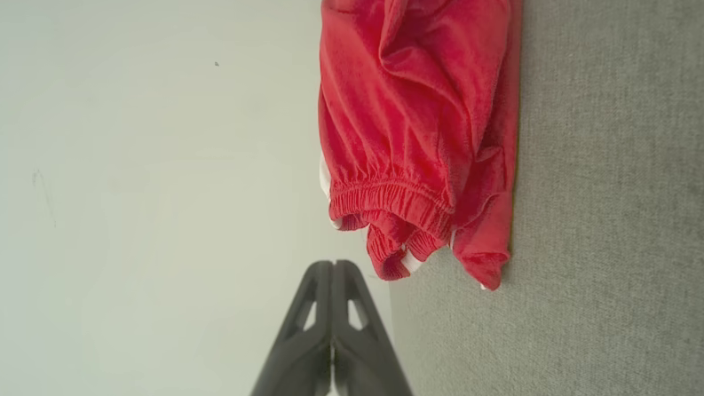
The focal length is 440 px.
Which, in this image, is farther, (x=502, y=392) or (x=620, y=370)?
(x=502, y=392)

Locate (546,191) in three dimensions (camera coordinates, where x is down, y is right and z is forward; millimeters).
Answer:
(-3, 80, 181)

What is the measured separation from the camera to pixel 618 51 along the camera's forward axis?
145 millimetres

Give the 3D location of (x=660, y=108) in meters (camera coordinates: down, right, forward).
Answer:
(-0.028, 0.095, 0.136)

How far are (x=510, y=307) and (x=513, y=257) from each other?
28 mm

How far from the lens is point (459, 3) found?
0.17 meters

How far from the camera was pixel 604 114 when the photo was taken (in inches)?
6.04

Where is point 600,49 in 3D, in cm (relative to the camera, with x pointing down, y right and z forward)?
(-5.0, 8.4, 15.1)

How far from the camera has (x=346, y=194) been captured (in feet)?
0.75

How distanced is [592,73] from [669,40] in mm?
26

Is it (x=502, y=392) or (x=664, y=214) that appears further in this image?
(x=502, y=392)

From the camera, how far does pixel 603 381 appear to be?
16.8cm

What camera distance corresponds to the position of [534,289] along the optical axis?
0.20 metres

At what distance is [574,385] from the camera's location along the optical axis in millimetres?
182

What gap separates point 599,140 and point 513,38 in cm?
5.4

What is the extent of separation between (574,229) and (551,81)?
5.8 cm

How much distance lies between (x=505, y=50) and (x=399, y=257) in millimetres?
121

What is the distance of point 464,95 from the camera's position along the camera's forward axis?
0.579 feet

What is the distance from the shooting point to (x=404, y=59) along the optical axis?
0.18 m

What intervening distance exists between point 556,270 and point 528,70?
0.08 metres

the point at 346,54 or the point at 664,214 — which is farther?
the point at 346,54
